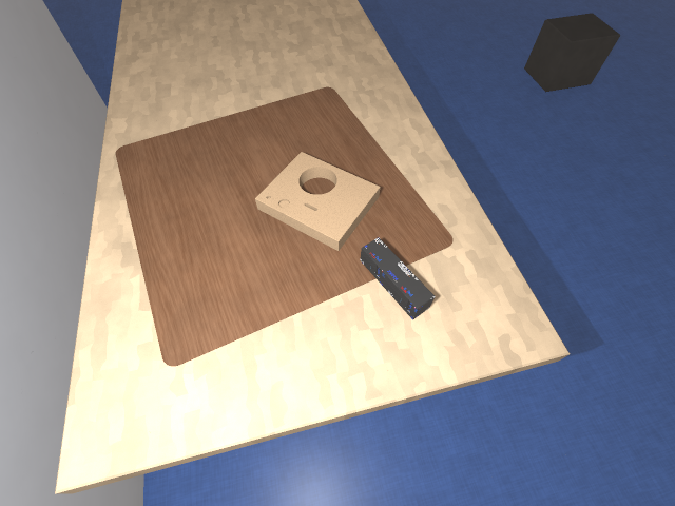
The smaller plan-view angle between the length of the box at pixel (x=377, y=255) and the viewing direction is 35°.
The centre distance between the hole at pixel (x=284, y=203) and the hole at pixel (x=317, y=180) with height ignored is 6 centimeters.
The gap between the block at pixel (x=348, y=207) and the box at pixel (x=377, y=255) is 3 centimeters.
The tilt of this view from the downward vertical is 33°.
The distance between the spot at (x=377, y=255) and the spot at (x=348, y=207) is 9 centimeters.
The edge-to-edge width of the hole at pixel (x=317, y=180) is 5 centimeters.
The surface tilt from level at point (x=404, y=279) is 0°.
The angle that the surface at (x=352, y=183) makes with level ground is 0°.
